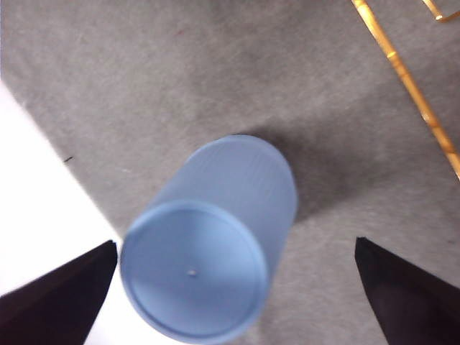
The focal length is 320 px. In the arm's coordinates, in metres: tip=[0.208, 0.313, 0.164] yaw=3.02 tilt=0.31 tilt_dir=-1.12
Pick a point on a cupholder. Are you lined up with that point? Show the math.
Cupholder: pixel (223, 194)
Spot straight below the gripper: (238, 249)
Error right in the image ≈ -0.007 m
Error up in the image ≈ 0.020 m
Image right, in the arm's axes = (cos(yaw), sin(yaw)) = (cos(3.02), sin(3.02)) = (-0.993, 0.121)
Image up, in the arm's axes = (-sin(yaw), cos(yaw)) = (-0.121, -0.993)
Move = error right × image right + error up × image up = -0.007 × (-0.993, 0.121) + 0.020 × (-0.121, -0.993) = (0.005, -0.021) m
Goal = tip + move = (0.208, 0.313) + (0.005, -0.021) = (0.213, 0.292) m
Length of the move = √(0.005² + (-0.021)²) = 0.022 m
Lined up (within 0.02 m)? 0.022 ≥ 0.02, so no
